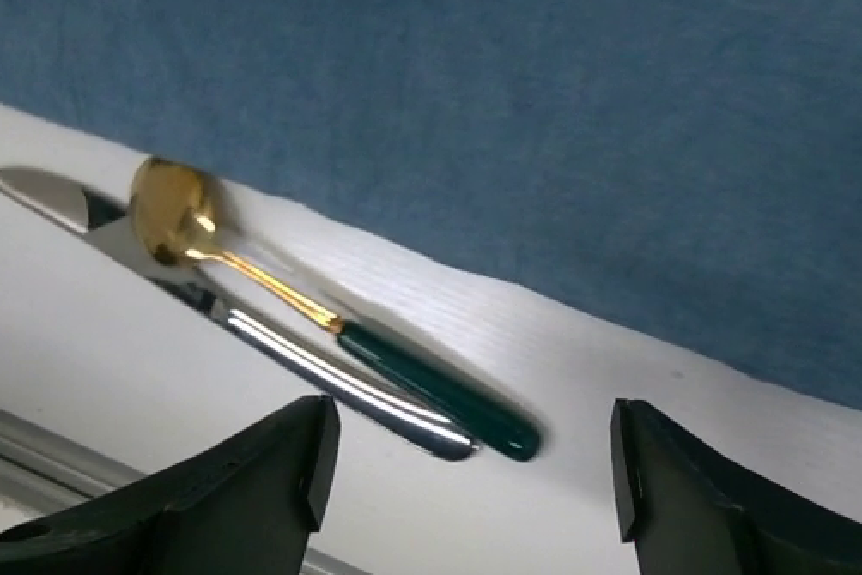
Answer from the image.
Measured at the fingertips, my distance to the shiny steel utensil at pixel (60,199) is 21.6 cm.
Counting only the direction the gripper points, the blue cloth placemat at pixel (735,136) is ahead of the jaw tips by 8.6 cm.
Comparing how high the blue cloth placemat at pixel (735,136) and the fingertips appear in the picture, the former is higher.
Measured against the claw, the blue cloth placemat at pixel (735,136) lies right.
